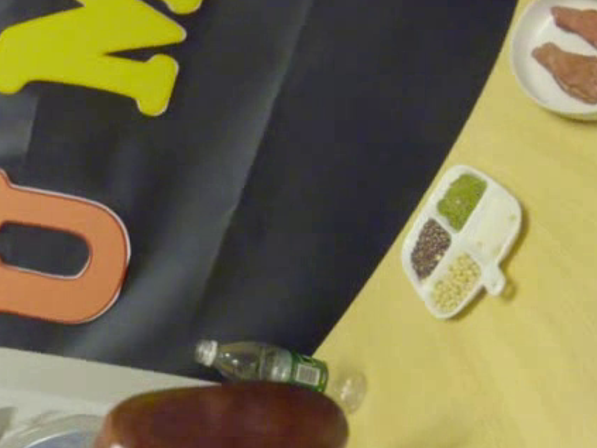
Need the closer of the spot at pixel 216,403 and the spot at pixel 522,417 to the camera. Return JSON.
Answer: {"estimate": "spot at pixel 216,403"}
How far does the spot at pixel 345,369 lie from the point of view of this shot in centimetres? Return JSON.
Answer: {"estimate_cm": 65}
Under 52 cm from the camera, the spot at pixel 163,120? Return JSON.
Answer: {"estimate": false}
Along the viewing direction, how far away is the spot at pixel 391,428 in centimetres? Return JSON.
Answer: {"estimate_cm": 48}
For the log: distance between the spot at pixel 163,120 and the spot at pixel 323,136 in centimetres? Return JSON.
Answer: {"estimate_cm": 25}
